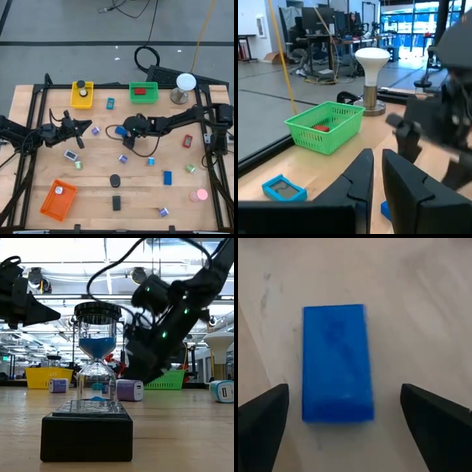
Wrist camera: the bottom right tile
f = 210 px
- the blue block located at (336, 361) left/right from fingers: Left by 0.2 in
